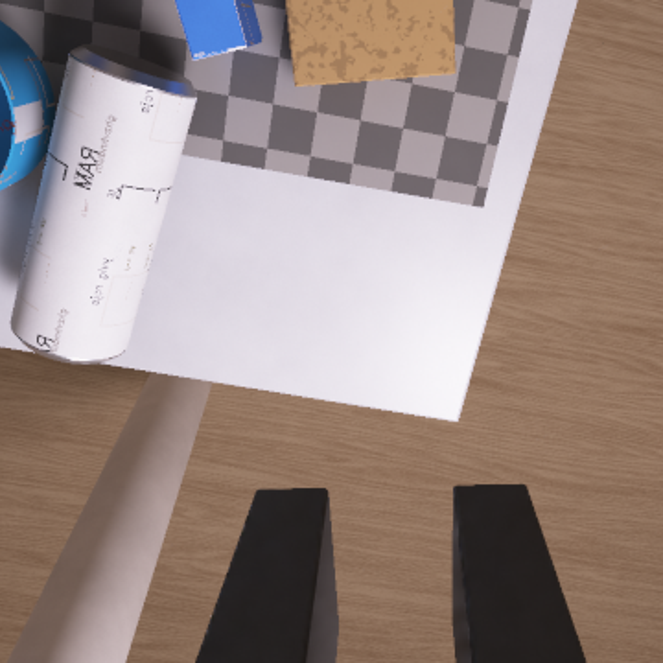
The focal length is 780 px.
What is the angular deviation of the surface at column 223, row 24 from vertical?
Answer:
90 deg
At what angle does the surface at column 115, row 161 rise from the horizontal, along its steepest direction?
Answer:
12 deg
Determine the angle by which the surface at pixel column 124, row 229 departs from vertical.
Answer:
55 deg
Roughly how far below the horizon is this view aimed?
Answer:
68 deg
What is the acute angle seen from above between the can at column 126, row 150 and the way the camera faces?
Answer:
20 deg
